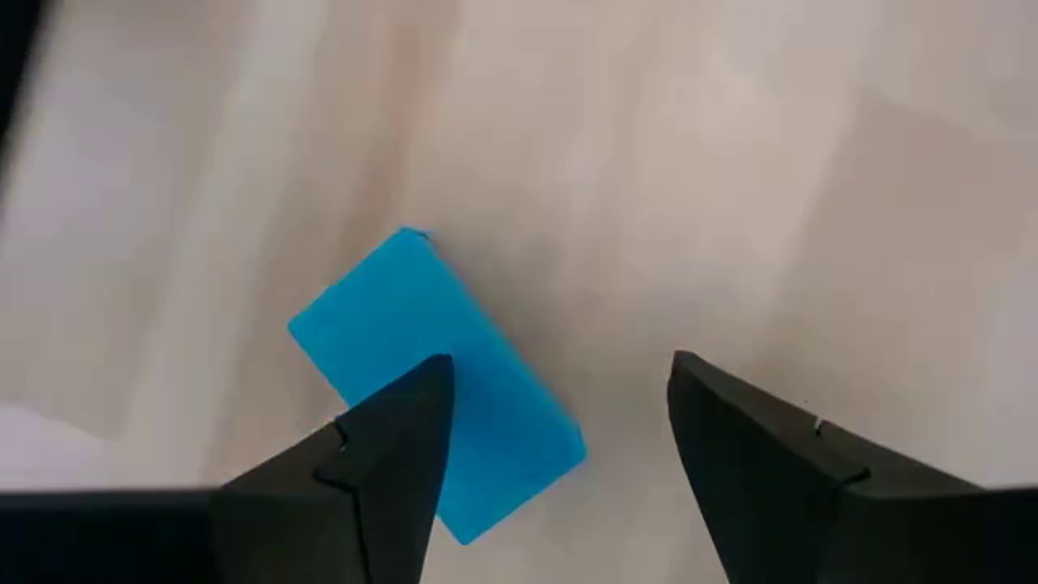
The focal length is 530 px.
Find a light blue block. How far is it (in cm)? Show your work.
Location: (398, 315)
Endpoints: (348, 272), (530, 499)
Apparent size = sqrt((530 - 348)^2 + (499 - 272)^2) = 291 px
Real size ≈ 5.9 cm
Distance from the camera = focal length * real size / apparent size = 530 * 5.9 / 291 = 10.7 cm
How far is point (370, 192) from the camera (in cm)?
11.8
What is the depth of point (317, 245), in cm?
11.9
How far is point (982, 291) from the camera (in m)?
0.118
